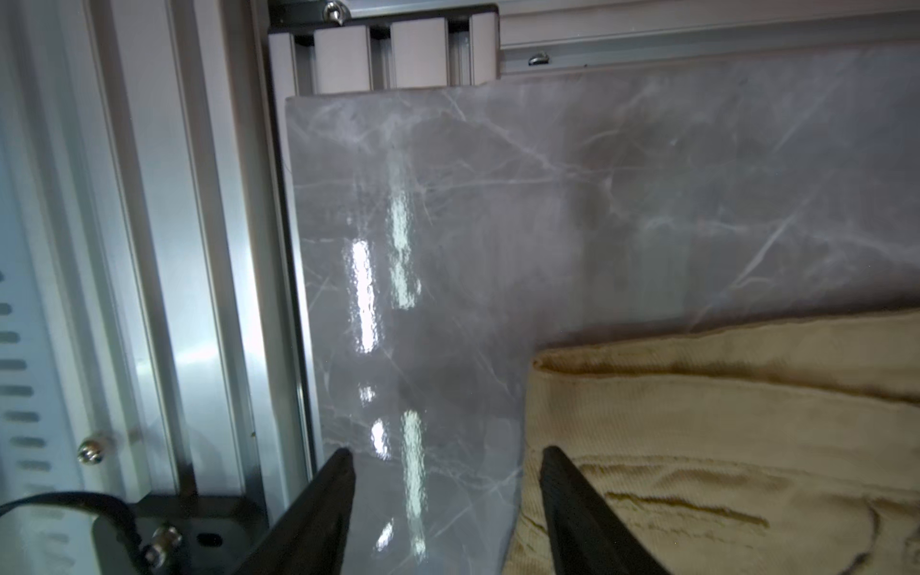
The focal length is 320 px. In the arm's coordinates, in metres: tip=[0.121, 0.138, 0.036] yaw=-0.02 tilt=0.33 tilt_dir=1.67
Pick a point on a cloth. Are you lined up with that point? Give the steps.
Cloth: at (742, 438)
Where the gripper would land: (453, 414)
Error right in the image ~ 0.098 m
Error up in the image ~ -0.001 m
Image right, in the arm's axes = (cos(yaw), sin(yaw)) = (cos(-0.02), sin(-0.02)) = (1.000, -0.020)
Image up, in the arm's axes = (-sin(yaw), cos(yaw)) = (0.020, 1.000)
Move = error right * image right + error up * image up = 0.098 * (1.000, -0.020) + (-0.001) * (0.020, 1.000) = (0.098, -0.003) m
Goal = tip + move = (0.121, 0.138) + (0.098, -0.003) = (0.219, 0.135) m
Length of the move = sqrt(0.098**2 + (-0.003)**2) = 0.098 m
Lined up (within 0.02 m)? 0.098 >= 0.02, so no
